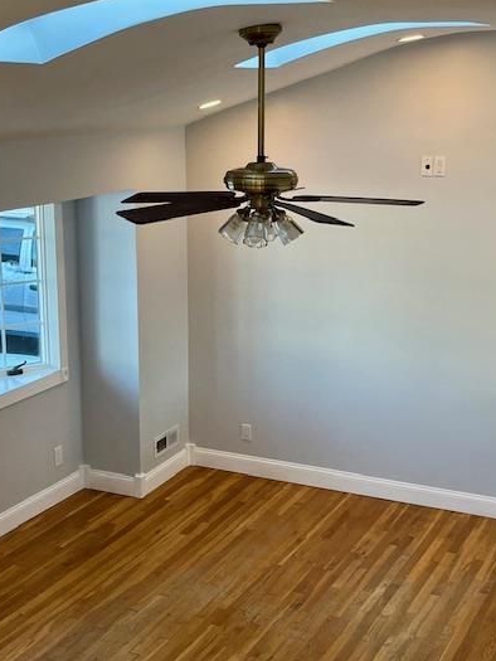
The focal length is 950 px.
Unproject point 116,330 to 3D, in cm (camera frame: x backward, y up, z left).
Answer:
(-578, 0, 80)

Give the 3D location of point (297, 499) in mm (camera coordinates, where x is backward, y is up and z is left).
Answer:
(-5942, -1048, -309)

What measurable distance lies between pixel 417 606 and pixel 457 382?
1406 mm

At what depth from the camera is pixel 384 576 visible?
5.01m

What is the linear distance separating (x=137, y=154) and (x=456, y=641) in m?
3.16

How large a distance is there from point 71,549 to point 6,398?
909 mm

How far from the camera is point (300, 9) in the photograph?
3.11 meters

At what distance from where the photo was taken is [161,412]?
6084 millimetres

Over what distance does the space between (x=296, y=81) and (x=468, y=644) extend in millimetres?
3165

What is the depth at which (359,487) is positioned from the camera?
599cm

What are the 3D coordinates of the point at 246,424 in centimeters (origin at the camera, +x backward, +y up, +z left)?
(-624, -62, 1)

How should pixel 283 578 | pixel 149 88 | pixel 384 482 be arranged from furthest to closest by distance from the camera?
pixel 384 482
pixel 283 578
pixel 149 88

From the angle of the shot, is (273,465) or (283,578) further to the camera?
(273,465)

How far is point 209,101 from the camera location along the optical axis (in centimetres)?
517

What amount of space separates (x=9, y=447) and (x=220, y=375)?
58.3 inches

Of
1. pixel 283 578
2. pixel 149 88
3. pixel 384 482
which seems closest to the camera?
pixel 149 88

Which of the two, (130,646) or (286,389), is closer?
(130,646)

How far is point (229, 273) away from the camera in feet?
19.8

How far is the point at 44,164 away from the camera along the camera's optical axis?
4870mm

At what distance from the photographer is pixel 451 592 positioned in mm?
4835

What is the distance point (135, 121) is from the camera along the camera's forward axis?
16.9 feet

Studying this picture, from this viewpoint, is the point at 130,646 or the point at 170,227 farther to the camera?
the point at 170,227

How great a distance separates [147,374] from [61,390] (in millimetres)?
533
